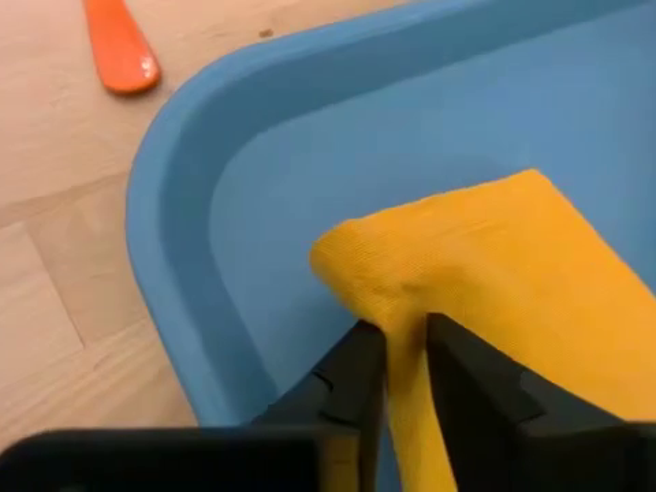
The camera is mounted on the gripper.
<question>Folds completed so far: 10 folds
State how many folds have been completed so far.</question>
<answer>10 folds have been completed so far.</answer>
<question>Which is closest to the camera between the point at (584, 321) and the point at (40, 59)?</question>
<answer>point at (584, 321)</answer>
<question>distance from the point at (176, 23) to the yellow cloth @ (520, 289) (m)? Digits only.</question>
<answer>0.166</answer>
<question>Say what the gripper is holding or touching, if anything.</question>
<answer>The gripper's black fingers appear to be pinching a yellow-orange cloth.</answer>
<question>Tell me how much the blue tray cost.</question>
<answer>I can't tell what the tray cost from a photo.</answer>
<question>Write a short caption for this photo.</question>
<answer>A robot's-eye view of work at a blue tray on a wooden surface.</answer>
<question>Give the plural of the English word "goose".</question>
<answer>The plural of "goose" is "geese".</answer>
